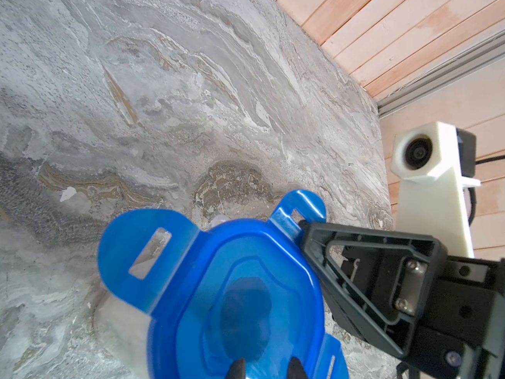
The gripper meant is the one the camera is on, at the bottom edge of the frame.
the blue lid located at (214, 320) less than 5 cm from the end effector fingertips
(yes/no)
Yes.
